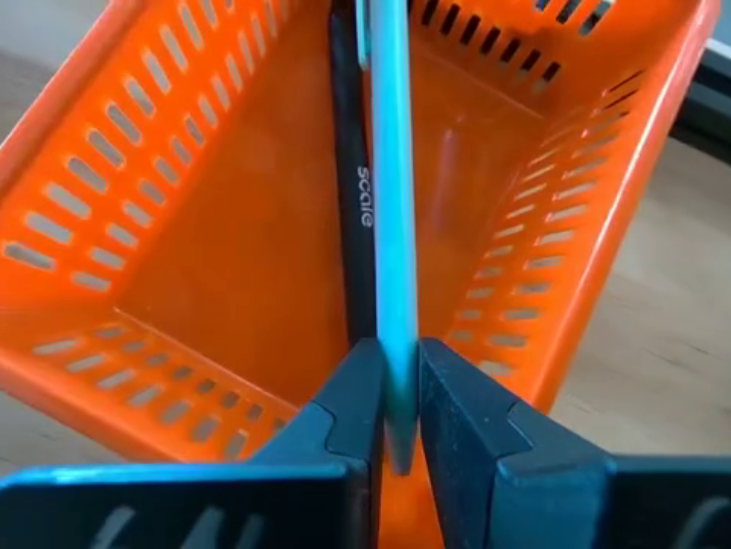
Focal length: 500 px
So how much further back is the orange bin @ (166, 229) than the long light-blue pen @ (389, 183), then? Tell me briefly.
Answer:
Close to 5.6 cm.
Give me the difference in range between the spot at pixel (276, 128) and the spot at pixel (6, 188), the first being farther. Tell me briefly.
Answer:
Around 6.8 cm deeper.
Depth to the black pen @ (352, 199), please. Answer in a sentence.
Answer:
The black pen @ (352, 199) sits about 15.3 cm away.
